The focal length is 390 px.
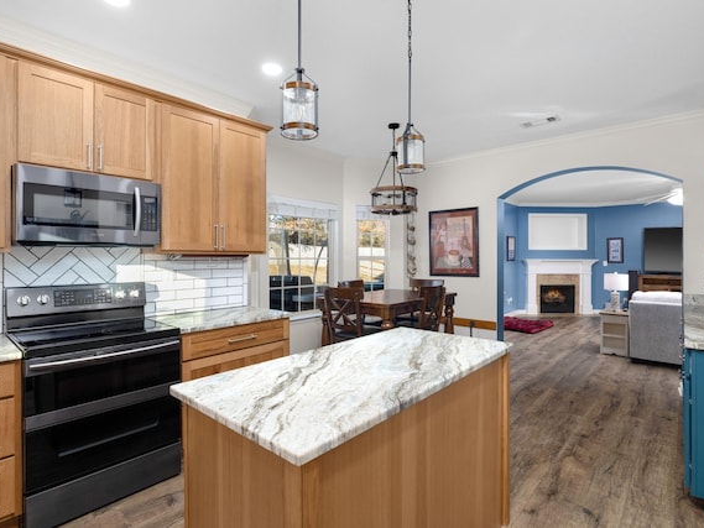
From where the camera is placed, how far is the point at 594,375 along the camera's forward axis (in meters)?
4.41

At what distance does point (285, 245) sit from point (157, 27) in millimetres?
2592

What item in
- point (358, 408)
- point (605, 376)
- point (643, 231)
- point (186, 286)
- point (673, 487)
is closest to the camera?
point (358, 408)

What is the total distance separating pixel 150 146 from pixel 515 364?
14.8 feet

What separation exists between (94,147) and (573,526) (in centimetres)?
326

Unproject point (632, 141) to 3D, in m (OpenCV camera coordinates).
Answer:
(2.82, -1.23, 4.05)

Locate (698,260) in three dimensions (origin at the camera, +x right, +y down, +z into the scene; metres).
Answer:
(3.14, -0.03, 3.66)

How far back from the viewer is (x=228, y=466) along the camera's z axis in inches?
42.1

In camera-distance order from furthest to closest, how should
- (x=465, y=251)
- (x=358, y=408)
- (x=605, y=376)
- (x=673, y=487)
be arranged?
(x=465, y=251)
(x=605, y=376)
(x=673, y=487)
(x=358, y=408)

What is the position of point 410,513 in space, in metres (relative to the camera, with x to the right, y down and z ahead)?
(0.17, 0.74, 1.17)

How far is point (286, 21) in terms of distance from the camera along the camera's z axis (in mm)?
2297

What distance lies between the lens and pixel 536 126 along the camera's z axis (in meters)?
4.12

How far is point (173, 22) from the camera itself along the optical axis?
2.29 meters

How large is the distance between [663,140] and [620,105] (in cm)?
72

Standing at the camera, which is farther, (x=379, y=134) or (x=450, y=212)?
(x=450, y=212)

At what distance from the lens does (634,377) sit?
4.32m

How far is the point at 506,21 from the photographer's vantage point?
92.2 inches

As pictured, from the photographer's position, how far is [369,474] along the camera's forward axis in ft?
3.34

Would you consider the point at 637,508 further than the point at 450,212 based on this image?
No

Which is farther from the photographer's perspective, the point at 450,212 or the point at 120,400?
the point at 450,212

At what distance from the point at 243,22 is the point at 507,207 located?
26.4 ft

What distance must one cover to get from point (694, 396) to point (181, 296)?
319 centimetres

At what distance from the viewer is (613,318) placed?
5293 mm
